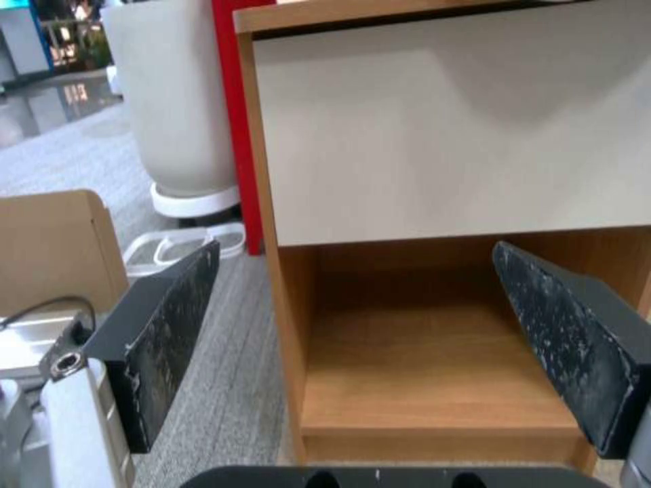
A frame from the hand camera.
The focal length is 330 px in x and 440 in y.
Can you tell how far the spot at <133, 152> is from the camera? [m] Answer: 1.814
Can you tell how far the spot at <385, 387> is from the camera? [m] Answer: 0.467
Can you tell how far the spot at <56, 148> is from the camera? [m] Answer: 2.076
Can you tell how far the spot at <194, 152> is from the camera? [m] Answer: 0.915
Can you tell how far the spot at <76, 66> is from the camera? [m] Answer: 5.280
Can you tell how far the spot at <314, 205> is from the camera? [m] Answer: 0.318
